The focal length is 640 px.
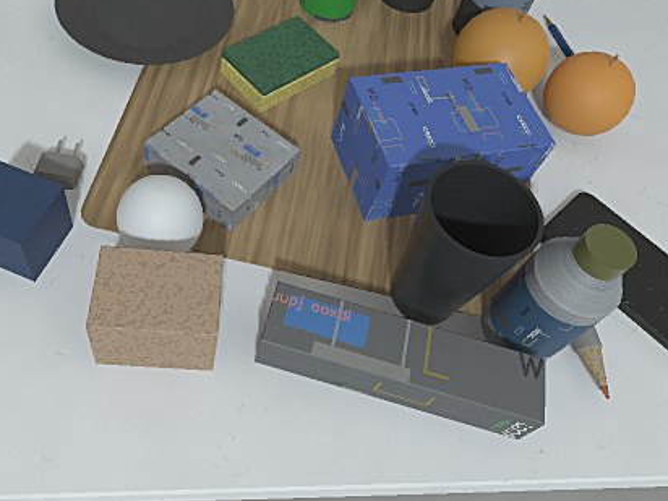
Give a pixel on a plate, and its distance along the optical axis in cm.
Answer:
(143,7), 54.9 cm

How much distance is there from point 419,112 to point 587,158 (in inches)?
7.73

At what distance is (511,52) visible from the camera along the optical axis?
52.2 cm

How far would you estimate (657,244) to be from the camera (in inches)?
21.14

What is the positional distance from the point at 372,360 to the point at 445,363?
0.05 metres

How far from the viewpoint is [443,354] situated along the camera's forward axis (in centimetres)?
40.2

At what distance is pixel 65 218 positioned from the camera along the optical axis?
41.2cm

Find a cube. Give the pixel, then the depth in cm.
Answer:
(13,219), 37.1 cm

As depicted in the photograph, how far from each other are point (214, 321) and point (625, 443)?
11.19 inches

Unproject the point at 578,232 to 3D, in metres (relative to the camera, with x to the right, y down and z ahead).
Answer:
(0.189, -0.014, 0.514)

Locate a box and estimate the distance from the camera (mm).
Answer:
(154, 308), 352 mm

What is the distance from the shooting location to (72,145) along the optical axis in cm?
46.5

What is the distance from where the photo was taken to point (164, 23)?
544mm

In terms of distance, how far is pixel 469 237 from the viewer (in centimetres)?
43.6

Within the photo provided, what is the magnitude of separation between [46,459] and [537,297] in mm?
303

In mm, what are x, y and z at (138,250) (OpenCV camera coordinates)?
(-116, 0, 369)

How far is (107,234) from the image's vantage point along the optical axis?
0.43 m
